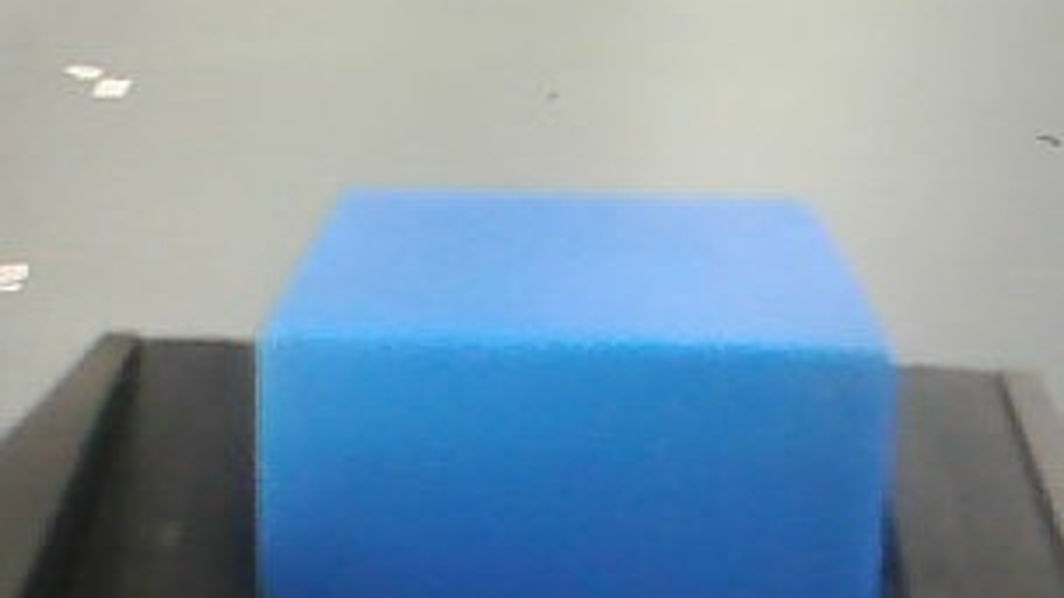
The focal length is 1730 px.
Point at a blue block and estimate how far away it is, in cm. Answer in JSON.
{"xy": [579, 435], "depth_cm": 10.0}
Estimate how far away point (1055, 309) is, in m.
2.030
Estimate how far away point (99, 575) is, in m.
0.094
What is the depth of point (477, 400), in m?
0.097
